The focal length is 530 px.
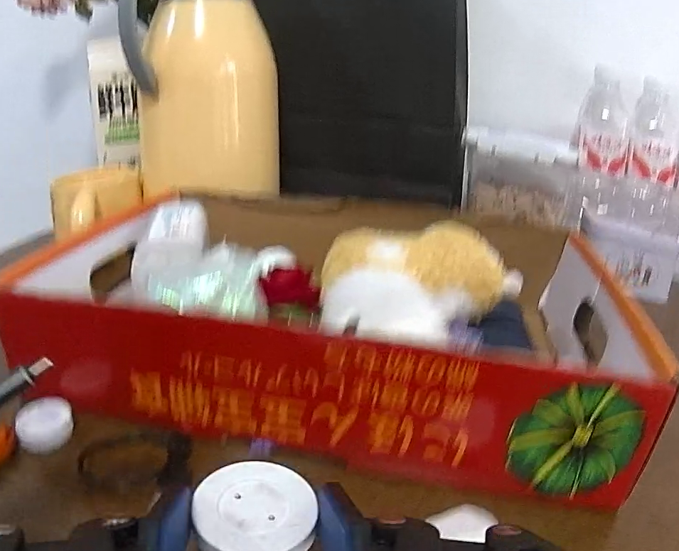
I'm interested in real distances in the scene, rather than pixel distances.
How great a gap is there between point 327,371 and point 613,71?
1.746ft

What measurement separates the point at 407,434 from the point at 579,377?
7.4cm

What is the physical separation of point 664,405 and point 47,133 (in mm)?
970

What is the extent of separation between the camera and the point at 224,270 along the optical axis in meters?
0.26

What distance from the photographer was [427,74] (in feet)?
1.67

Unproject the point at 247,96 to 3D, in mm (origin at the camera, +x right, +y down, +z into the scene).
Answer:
(-80, -168, 468)

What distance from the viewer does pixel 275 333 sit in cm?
20.2

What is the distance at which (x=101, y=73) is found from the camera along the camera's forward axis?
0.54m

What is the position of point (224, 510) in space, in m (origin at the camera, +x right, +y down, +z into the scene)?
(-0.027, 0.055, 0.114)

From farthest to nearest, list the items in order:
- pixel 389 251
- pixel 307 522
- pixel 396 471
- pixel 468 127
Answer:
pixel 468 127
pixel 389 251
pixel 396 471
pixel 307 522

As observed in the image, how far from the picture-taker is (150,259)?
299mm

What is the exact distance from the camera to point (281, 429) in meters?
0.22

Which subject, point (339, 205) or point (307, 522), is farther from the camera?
point (339, 205)

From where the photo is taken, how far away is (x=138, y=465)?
215mm

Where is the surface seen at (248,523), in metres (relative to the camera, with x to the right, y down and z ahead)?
(-0.020, 0.057, 0.112)

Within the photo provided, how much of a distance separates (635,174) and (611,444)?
17.32 inches

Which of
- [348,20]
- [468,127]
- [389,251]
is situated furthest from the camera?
[468,127]

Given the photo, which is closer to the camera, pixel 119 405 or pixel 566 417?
pixel 566 417

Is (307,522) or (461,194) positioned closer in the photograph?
(307,522)

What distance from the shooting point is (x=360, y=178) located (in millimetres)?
570

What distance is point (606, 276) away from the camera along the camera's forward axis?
29.1cm

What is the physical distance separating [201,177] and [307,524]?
1.340ft

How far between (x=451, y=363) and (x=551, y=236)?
23.9 centimetres
